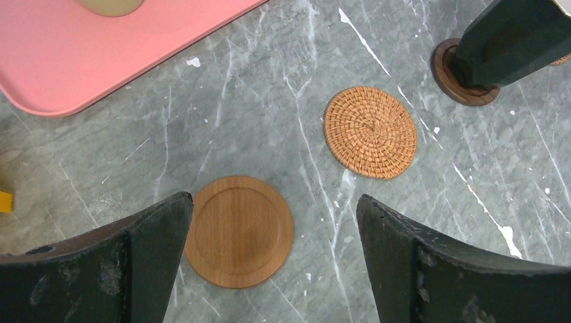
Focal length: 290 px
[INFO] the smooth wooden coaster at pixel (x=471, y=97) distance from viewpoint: 324 mm
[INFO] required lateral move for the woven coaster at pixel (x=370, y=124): right
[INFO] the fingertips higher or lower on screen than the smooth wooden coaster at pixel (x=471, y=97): lower
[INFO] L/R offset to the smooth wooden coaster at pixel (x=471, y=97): right: 214 mm
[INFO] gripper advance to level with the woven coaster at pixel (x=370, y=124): 132 mm
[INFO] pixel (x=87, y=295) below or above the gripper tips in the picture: below
